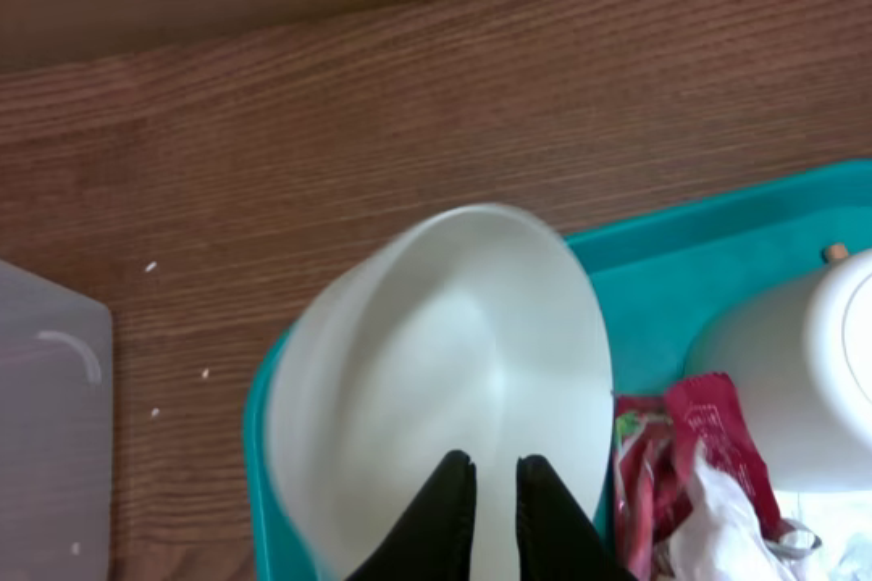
**If someone looks at a mirrored copy of this photo, which side, left or right, should they search for the teal serving tray at [680, 260]? Answer in JSON.**
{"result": "left"}

**Which way should the teal serving tray at [680, 260] be pushed to move it toward the nearest side edge of the photo, left or right? Answer in JSON.**
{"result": "right"}

